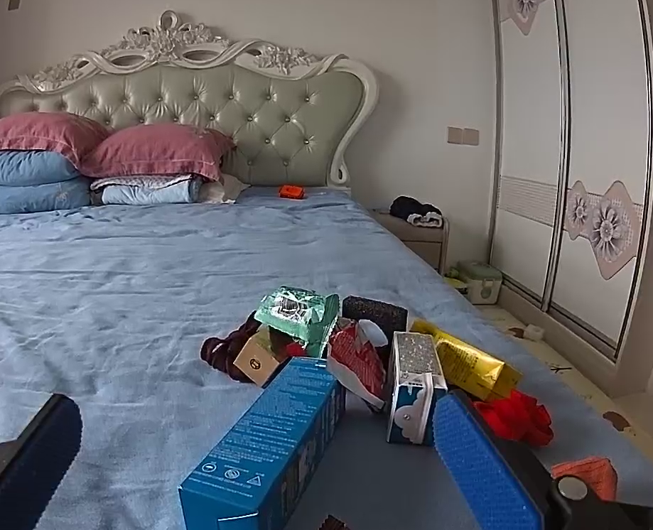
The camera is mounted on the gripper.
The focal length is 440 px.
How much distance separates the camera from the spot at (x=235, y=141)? around 209.9 cm
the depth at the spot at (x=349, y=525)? around 23.2 cm
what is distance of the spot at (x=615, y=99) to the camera around 135.3 cm
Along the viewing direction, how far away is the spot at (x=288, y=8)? around 206.3 cm
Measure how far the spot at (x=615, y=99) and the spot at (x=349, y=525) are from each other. around 178.7 cm
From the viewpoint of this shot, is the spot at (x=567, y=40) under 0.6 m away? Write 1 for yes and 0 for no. 0
